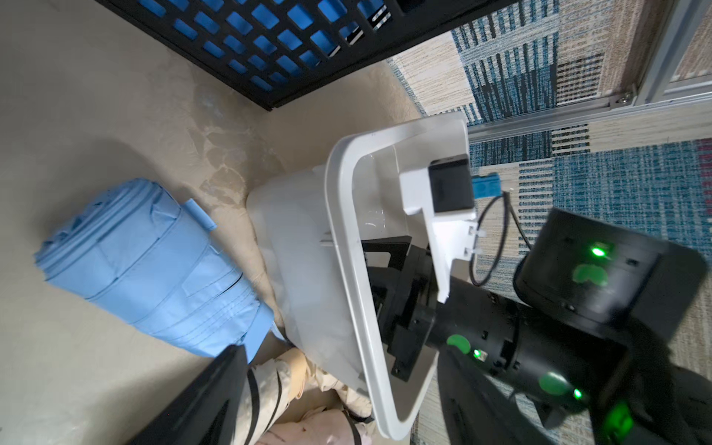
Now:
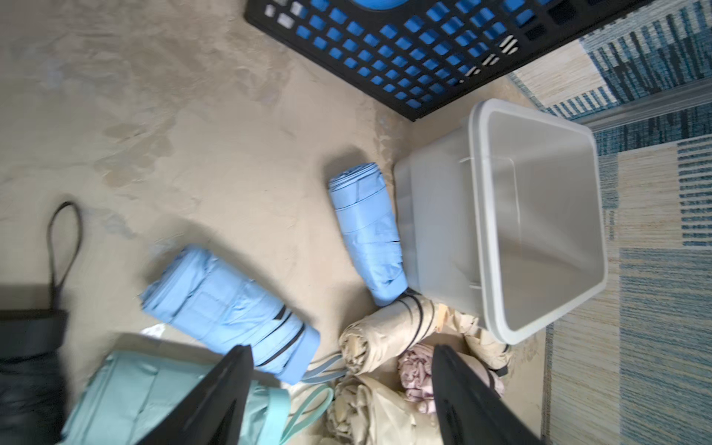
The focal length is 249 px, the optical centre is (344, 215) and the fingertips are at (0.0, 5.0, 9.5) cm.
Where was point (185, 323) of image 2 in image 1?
out of view
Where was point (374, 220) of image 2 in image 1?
[175, 284]
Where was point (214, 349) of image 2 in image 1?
out of view
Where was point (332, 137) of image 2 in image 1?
[90, 124]
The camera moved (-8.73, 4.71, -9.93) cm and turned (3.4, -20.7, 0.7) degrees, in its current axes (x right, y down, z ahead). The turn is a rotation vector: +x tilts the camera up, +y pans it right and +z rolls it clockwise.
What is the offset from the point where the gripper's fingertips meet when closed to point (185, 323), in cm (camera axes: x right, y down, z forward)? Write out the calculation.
Same point in image 1: out of view, so can't triangulate
Depth by eye: about 18.8 cm
Right of the camera: about -12.0 cm
Down from the camera: about 7.6 cm
From the fingertips = (right, down, depth) - fingertips = (-12.0, 7.6, 18.8) - (0.0, 5.0, 9.5) = (-12.0, 2.6, 9.3) cm
Between the fingers? no
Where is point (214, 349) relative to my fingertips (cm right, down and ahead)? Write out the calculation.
Same point in image 1: out of view, so can't triangulate
Depth by eye: about 20.6 cm
Right of the camera: about -10.8 cm
Down from the camera: about 10.4 cm
From the fingertips = (right, down, depth) - fingertips = (-10.8, 10.4, 20.6) - (0.0, 5.0, 9.5) = (-10.8, 5.4, 11.1) cm
Between the fingers? no
